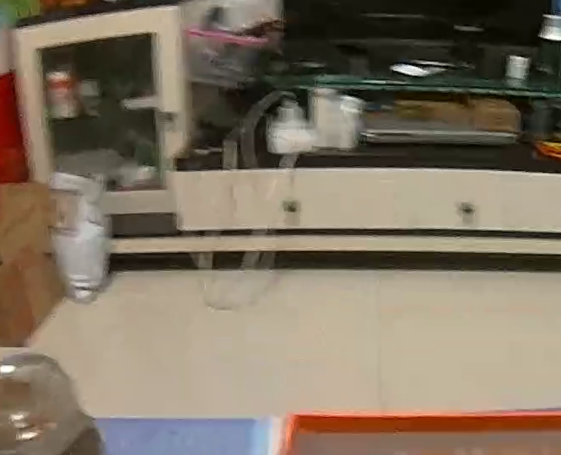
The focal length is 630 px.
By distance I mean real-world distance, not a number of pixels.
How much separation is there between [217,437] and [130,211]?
4.136 ft

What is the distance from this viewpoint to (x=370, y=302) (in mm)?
1401

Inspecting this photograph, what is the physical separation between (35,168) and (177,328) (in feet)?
2.281

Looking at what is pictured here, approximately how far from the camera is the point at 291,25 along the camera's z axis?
5.494 feet

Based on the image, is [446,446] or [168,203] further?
[168,203]

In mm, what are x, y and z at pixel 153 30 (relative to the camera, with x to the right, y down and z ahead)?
(-332, -490, 1502)

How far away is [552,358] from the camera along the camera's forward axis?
1.150 meters

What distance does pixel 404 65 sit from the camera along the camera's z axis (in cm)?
151.1

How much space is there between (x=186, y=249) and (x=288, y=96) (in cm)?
44.7

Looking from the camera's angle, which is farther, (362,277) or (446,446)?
(362,277)

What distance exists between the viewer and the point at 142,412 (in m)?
1.133

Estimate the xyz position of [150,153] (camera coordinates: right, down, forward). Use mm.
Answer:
(-356, -203, 1680)

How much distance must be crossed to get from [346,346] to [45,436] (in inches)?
39.84

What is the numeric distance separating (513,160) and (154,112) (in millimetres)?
914

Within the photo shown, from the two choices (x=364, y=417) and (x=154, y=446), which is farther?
(x=154, y=446)

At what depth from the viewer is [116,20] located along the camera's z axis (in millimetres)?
1507

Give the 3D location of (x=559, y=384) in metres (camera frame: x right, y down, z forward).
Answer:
(0.523, 0.293, 1.076)

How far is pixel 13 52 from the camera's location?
157.9 cm

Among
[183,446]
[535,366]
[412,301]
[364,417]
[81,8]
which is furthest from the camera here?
[81,8]

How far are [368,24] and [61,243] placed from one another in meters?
0.963

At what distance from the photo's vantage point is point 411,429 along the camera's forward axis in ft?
0.935

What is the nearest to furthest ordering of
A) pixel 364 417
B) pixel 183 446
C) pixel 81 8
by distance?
1. pixel 364 417
2. pixel 183 446
3. pixel 81 8

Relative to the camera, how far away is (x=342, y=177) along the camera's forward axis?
4.722ft
